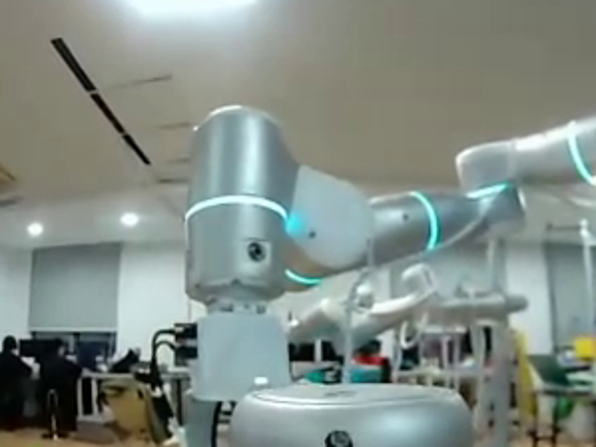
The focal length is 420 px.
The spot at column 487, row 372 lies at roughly 1.904 m from the camera.
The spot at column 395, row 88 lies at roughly 2.680 m from the camera.
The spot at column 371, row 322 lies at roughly 1.491 m from the camera.
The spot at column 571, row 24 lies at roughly 1.806 m from the camera.
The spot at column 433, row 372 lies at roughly 4.255 m from the camera.
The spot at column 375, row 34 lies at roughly 2.204 m from the camera.
